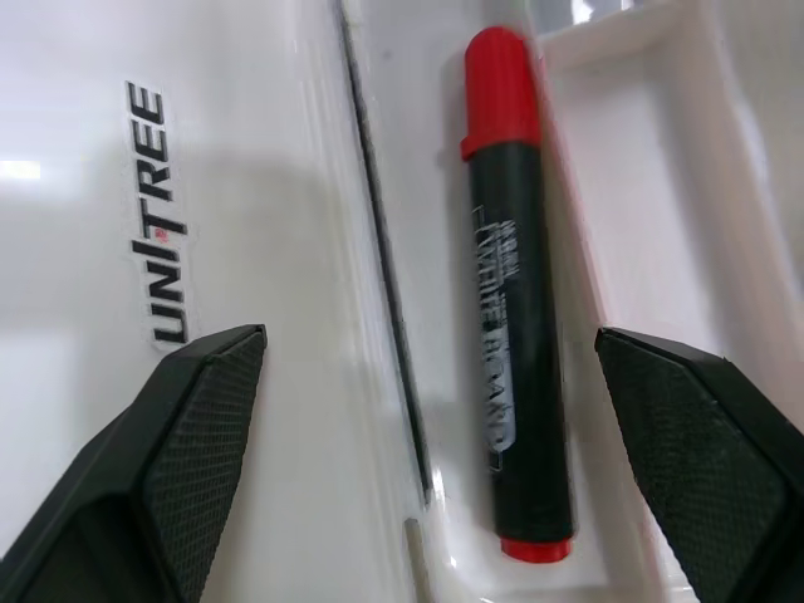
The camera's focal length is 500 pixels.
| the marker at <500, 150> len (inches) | 5 |
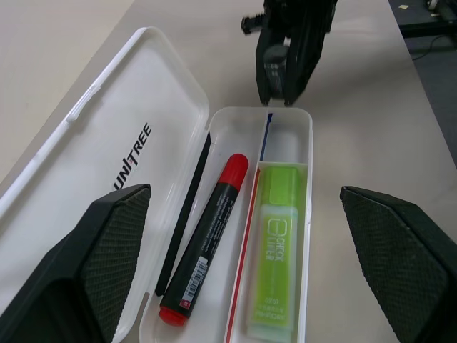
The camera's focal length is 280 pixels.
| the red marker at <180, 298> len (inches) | 5 |
